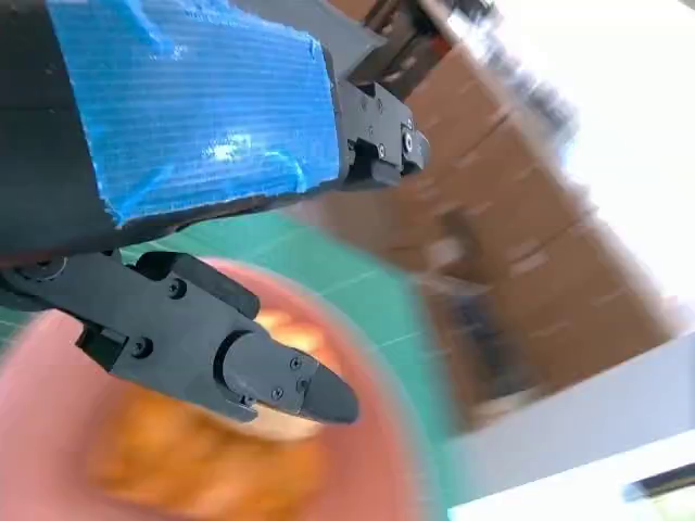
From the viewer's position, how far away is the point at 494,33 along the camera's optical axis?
241.5 centimetres

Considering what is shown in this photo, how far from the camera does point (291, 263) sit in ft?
1.403

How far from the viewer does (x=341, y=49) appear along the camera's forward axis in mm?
818

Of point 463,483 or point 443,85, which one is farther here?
point 443,85

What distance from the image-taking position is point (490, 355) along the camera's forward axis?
153.1cm

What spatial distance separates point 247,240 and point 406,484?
0.253 m

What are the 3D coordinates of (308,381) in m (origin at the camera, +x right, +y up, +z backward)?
(-0.011, -0.035, -0.125)

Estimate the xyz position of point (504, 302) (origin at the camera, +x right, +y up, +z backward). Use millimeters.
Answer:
(622, -153, -1671)

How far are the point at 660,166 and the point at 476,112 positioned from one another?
832mm

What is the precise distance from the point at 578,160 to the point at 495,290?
69.9 cm

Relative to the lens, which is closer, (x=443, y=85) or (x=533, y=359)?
(x=533, y=359)

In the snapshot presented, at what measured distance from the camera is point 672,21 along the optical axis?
5.499 ft

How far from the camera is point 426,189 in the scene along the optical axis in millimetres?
2180

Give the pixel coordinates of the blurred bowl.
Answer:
(42, 413)

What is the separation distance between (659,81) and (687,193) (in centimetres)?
49.6

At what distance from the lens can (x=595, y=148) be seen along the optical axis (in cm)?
180.2

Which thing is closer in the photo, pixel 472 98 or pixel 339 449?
pixel 339 449

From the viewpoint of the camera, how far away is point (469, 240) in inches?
74.28
